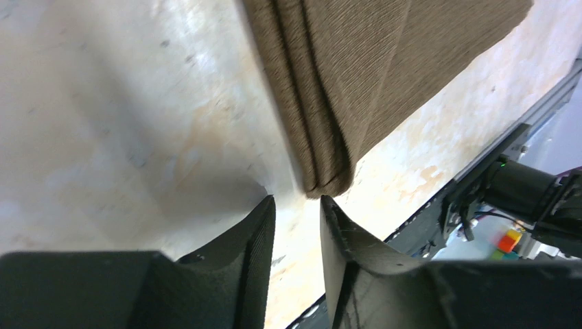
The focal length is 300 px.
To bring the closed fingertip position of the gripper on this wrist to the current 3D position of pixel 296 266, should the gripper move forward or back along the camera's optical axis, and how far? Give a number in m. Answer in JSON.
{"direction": "forward", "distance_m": 0.045}

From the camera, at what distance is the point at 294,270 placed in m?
0.20

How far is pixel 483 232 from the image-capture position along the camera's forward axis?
54.0cm

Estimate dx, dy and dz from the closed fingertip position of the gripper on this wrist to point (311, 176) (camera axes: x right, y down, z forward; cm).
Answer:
(0.8, -1.3, 0.8)

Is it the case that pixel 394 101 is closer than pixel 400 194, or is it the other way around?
pixel 394 101

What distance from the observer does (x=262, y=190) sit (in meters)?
0.14

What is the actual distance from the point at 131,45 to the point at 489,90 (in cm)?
30.5

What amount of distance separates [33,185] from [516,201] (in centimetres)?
41.1

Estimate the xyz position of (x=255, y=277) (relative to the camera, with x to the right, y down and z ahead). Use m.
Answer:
(-0.011, 0.031, 0.082)

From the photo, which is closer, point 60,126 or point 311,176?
point 60,126

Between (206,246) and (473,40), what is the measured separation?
231 mm

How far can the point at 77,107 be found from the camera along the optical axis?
0.276ft

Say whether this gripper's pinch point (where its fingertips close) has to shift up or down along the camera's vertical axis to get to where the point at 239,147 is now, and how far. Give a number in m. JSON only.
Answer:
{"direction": "up", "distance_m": 0.026}

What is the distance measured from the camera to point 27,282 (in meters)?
0.03

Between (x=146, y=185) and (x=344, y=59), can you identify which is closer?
(x=146, y=185)

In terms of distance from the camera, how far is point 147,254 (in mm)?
34

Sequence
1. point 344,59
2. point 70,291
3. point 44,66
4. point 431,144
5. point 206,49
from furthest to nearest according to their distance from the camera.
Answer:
1. point 431,144
2. point 344,59
3. point 206,49
4. point 44,66
5. point 70,291

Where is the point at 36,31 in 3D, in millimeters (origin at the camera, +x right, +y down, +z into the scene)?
(-64, -33, 72)

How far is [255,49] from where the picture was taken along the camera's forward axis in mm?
111

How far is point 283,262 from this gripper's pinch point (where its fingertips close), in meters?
0.06

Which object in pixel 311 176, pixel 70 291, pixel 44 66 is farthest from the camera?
pixel 311 176

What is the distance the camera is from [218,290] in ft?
0.15

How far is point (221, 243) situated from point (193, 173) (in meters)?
0.04

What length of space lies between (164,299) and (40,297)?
0.01m

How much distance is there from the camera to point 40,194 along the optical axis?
8.7 cm

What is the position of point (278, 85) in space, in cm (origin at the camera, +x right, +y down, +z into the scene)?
(-0.7, -3.2, 12.1)

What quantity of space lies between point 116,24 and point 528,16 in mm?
328
